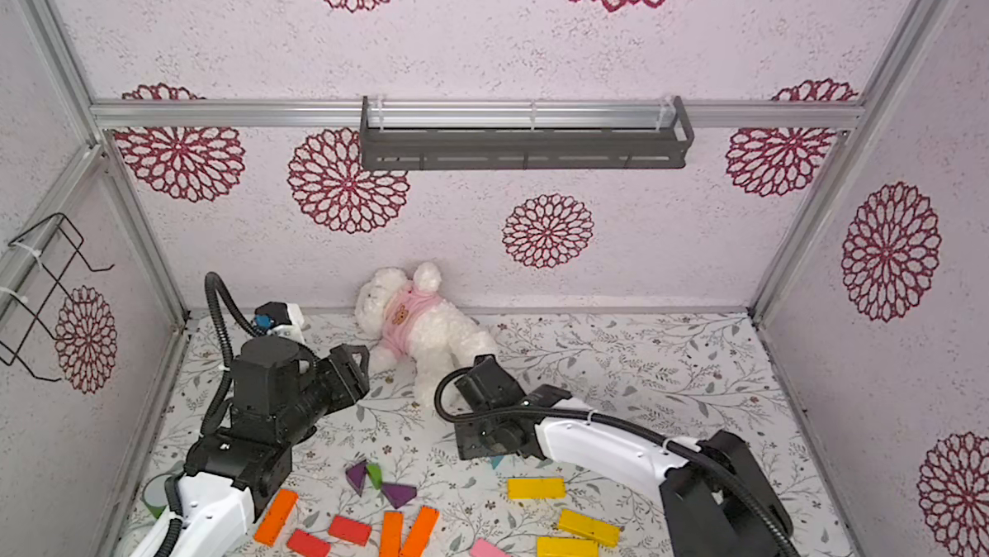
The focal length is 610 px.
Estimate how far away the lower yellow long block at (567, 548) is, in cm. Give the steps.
Actual size ≈ 9.3 cm
Edge pixels: (536, 546), (598, 551)
Size in the image = √((598 − 536)² + (551 − 546)²) = 62 px
Depth = focal length × actual size / size in the image = 610 × 9.3 / 62 = 91.5 cm
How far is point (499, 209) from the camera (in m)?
1.110
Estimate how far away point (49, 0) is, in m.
0.828
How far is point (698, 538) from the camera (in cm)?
53.1
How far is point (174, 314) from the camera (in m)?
1.243
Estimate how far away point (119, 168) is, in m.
1.010
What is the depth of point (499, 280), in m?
1.234
